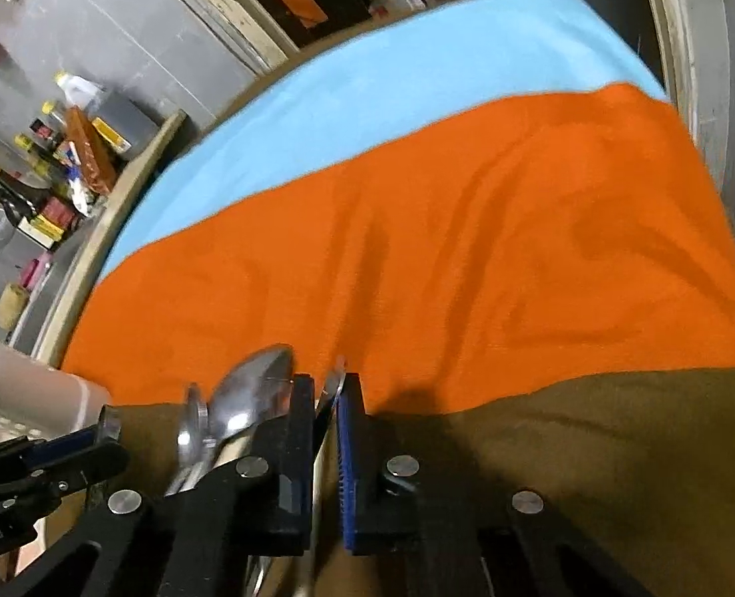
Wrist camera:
farther item, the surface at (x=249, y=90) vs the surface at (x=402, y=512) - the surface at (x=249, y=90)
camera depth of the surface at (x=216, y=123) - 0.413 metres
the surface at (x=29, y=84) depth - 0.588 metres
the surface at (x=620, y=373) camera range - 0.105 metres
closest between the surface at (x=636, y=98) and the surface at (x=271, y=440) - the surface at (x=271, y=440)
